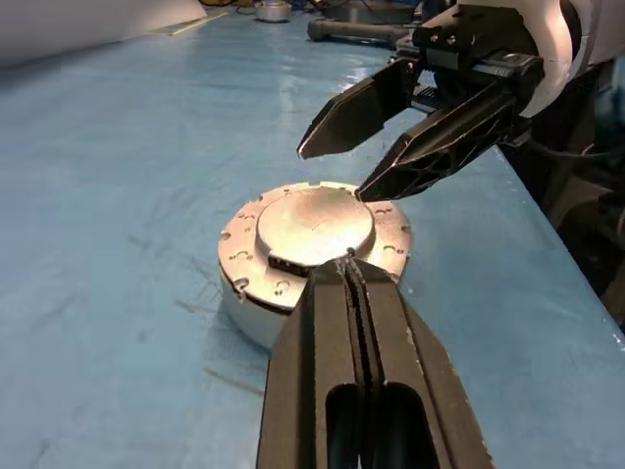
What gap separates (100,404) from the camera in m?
0.157

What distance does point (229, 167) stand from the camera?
331 millimetres

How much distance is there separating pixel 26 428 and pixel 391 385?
16.0cm

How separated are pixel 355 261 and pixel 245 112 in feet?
1.265

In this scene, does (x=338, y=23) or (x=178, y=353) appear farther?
(x=338, y=23)

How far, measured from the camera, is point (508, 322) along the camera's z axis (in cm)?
19.8

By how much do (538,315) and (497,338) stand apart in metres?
0.032

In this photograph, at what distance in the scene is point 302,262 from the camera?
0.157 m

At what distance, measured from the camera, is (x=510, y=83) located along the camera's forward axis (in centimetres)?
16.0

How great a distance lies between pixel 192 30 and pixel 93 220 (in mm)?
732

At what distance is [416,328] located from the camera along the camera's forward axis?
0.073 m

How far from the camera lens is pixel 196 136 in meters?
0.380

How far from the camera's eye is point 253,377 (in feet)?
0.556

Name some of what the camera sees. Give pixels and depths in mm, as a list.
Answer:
- lid (314, 226): 175 mm

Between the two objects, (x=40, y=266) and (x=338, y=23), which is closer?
(x=40, y=266)

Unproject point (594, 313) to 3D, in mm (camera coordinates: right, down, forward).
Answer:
(152, 43, 206)

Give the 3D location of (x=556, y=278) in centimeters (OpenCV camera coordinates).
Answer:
(14.5, 2.6, 22.8)

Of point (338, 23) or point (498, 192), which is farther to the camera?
point (338, 23)
